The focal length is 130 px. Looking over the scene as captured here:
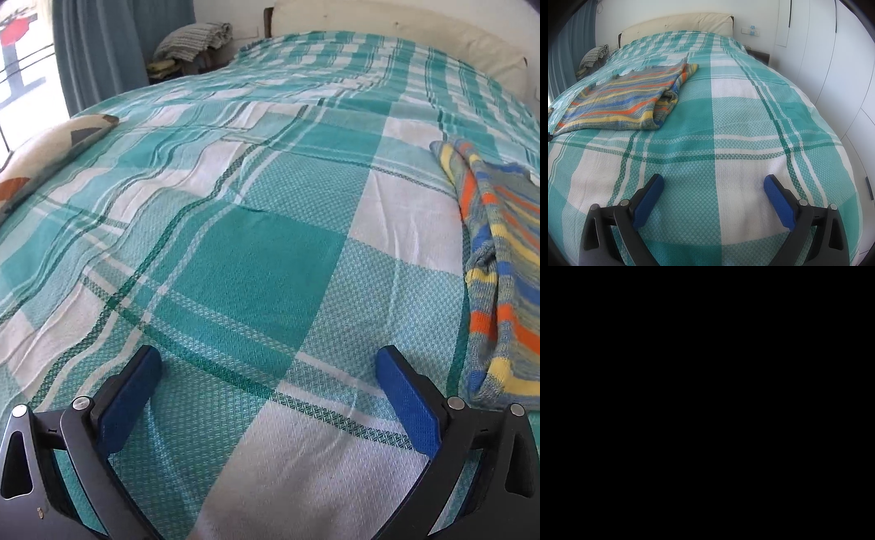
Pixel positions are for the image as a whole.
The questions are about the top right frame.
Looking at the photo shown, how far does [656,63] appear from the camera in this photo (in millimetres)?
352

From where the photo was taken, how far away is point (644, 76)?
248 millimetres

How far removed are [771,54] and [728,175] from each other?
1999mm

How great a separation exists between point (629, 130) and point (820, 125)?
27.9cm

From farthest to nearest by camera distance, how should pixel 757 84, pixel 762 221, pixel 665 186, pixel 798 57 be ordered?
pixel 798 57
pixel 757 84
pixel 665 186
pixel 762 221

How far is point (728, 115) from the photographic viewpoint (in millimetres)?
143

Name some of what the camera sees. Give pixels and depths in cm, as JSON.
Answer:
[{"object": "bed", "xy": [732, 126], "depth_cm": 12.9}]

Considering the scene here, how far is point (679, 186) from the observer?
0.297 ft

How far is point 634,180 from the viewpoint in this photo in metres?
0.09

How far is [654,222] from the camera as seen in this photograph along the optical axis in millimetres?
70

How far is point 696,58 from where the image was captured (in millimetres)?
356

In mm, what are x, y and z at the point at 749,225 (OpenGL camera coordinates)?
(25, -58, -68)

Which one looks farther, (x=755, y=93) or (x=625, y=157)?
(x=755, y=93)

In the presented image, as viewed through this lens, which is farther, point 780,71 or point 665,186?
point 780,71

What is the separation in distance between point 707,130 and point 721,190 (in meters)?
0.06

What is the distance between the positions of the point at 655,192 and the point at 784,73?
1650 mm

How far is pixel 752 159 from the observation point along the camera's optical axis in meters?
0.10

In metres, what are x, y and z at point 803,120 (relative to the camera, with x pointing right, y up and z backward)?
(0.132, 0.030, -0.147)
